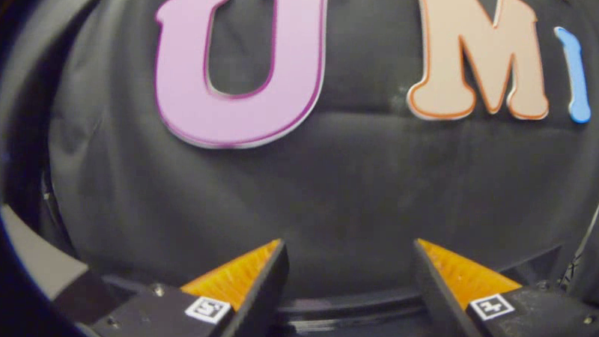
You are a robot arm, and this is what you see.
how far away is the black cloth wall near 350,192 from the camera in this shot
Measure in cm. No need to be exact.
about 31 centimeters
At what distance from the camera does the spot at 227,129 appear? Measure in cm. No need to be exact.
about 31 centimeters
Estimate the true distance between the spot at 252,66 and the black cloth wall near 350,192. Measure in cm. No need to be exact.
about 23 centimeters
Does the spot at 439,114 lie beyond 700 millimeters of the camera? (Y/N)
N
